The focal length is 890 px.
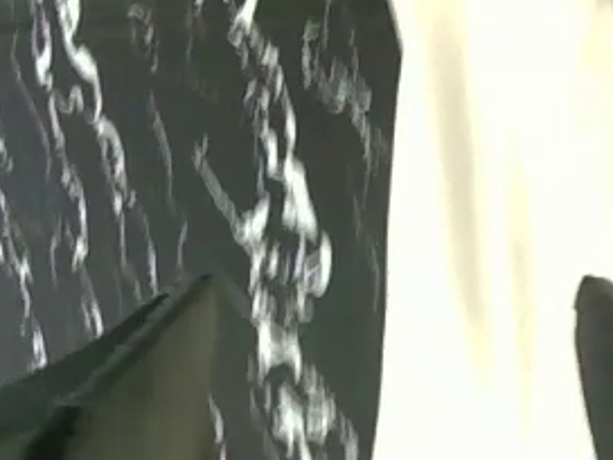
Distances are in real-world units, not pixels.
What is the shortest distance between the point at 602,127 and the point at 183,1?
20.6 centimetres

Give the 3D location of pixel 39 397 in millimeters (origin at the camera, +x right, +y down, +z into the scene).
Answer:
(-28, 18, 99)

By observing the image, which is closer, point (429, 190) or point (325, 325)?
point (429, 190)

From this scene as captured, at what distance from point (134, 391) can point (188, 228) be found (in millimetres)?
303

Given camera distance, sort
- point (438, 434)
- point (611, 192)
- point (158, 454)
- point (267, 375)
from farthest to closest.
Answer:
point (267, 375) > point (438, 434) > point (611, 192) > point (158, 454)

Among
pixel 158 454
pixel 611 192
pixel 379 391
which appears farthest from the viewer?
pixel 379 391

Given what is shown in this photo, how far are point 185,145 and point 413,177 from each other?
0.150 m

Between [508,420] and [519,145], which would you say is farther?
[508,420]

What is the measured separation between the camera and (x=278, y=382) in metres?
0.373

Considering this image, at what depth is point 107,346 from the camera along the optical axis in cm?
11.7

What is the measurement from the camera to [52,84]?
473 millimetres

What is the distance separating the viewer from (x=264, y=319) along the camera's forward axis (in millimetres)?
370

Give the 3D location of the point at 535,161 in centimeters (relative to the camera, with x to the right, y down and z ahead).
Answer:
(6.2, -1.9, 23.3)

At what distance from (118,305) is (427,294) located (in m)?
0.245

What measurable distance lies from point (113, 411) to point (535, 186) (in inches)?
6.48

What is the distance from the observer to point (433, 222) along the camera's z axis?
0.258m

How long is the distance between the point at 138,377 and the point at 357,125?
208 mm

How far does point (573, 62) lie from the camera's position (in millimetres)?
217

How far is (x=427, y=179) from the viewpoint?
259 mm

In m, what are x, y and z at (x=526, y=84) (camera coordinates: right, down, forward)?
(0.059, -0.039, 0.229)

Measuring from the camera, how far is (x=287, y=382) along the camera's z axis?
0.369 meters

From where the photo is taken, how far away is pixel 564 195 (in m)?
0.228

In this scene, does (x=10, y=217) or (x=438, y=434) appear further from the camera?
(x=10, y=217)
